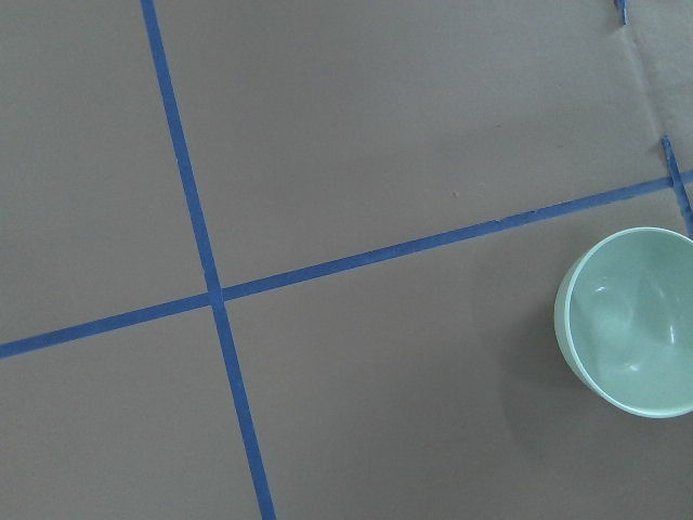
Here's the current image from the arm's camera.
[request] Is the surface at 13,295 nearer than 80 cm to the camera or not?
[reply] yes
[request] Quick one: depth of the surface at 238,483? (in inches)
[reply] 15 in
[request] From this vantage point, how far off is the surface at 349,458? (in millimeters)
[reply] 382 mm
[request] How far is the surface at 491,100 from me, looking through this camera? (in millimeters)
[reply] 428 mm
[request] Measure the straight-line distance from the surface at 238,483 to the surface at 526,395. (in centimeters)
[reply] 23 cm
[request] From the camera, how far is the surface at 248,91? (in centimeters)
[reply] 41 cm
